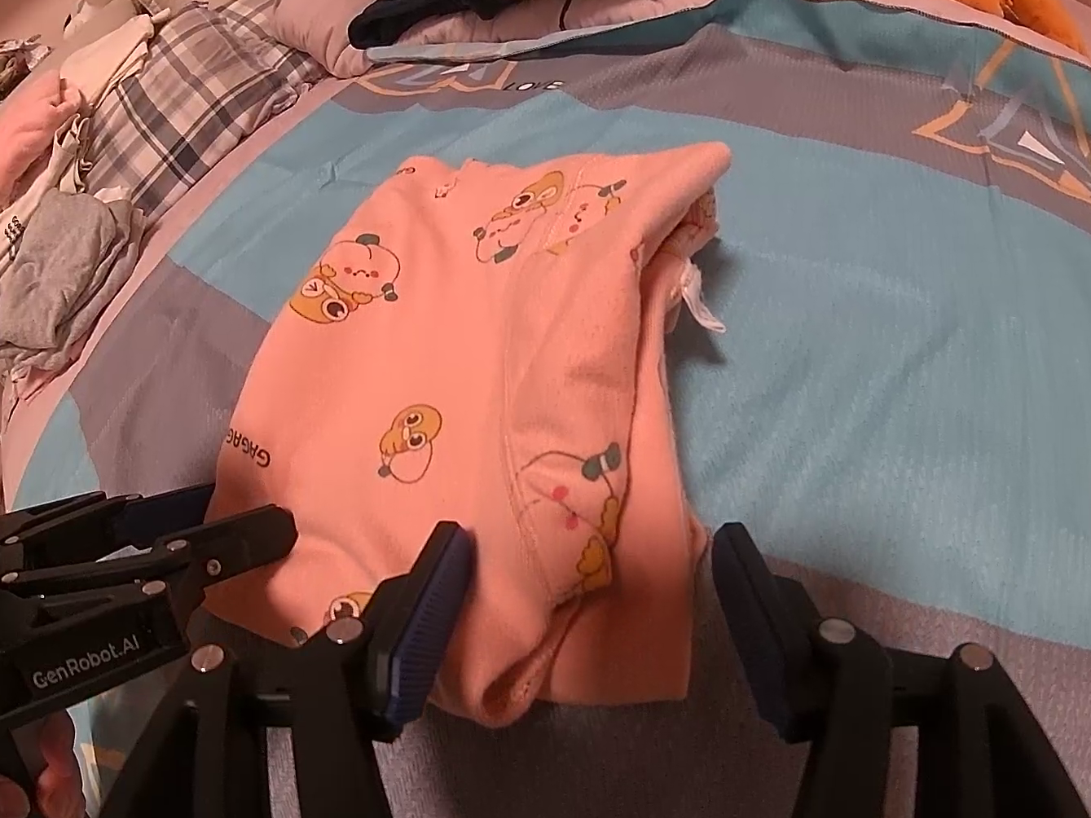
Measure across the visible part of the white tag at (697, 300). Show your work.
True span ≈ 2.1 cm
Edge pixels: (683, 268), (711, 331)
Span in the image = √((711 - 683)² + (331 - 268)²) = 69 px
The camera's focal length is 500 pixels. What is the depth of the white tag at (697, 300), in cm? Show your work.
Depth = focal length · true span / span in the image = 500 · 2.1 / 69 = 15.2 cm
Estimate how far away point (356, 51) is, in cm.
53.2
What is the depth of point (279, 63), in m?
0.56
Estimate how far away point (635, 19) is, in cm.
37.1
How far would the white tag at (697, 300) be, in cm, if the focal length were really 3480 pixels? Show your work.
Depth = focal length · true span / span in the image = 3480 · 2.1 / 69 = 105.9 cm
